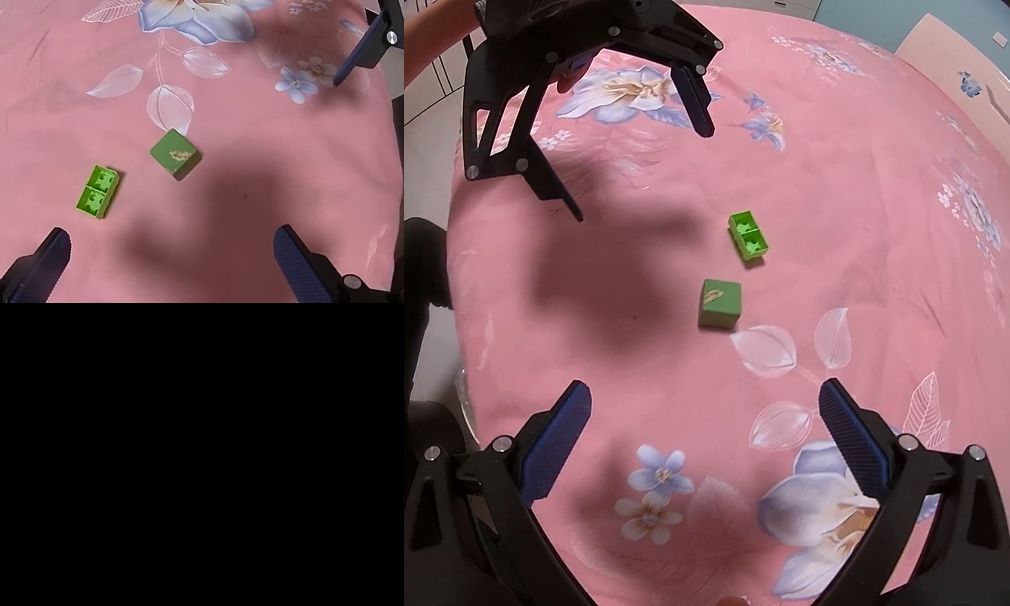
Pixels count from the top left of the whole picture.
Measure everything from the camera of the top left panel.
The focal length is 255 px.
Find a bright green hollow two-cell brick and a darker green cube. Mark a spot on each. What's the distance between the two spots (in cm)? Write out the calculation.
Bright green hollow two-cell brick: pixel (97, 191), depth ≈ 20.5 cm
Darker green cube: pixel (175, 154), depth ≈ 20.4 cm
Offset in the image plane ≈ 7.2 cm
Depth offset = 20.5 - 20.4 = 0.1 cm
Straight-line distance = √(offset in the image plane² + depth offset²) = √(7.2² + 0.1²) = 7.2 cm
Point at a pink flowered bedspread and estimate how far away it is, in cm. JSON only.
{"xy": [5, 116], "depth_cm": 27.0}
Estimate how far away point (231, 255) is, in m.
0.18
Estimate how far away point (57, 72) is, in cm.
28.7
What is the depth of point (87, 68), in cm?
28.1
